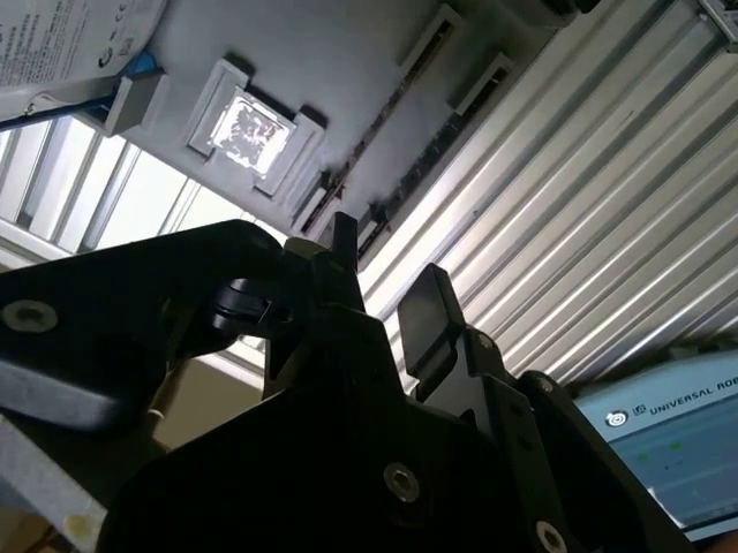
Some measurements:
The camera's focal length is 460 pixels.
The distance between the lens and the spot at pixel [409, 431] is 72 mm.
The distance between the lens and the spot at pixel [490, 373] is 106 mm.
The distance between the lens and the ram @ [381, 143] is 263 mm.
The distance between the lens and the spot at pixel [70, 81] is 186 mm.
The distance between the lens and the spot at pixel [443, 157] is 270 mm.
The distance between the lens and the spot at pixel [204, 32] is 234 mm.
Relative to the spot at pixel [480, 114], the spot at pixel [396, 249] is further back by 60 mm.
